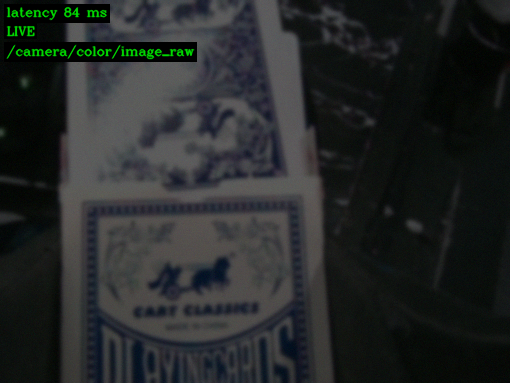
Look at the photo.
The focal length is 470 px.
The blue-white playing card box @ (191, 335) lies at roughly 11 cm from the camera.
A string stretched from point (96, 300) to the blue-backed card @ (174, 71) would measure 7 cm.
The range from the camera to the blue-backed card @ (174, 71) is 13 cm.
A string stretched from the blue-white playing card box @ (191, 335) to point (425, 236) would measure 42 cm.
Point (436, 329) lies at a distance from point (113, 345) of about 7 cm.
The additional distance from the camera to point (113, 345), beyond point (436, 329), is 4 cm.
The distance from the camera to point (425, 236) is 49 cm.
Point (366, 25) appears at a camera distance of 60 cm.
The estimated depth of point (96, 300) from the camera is 11 cm.
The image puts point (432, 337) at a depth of 7 cm.
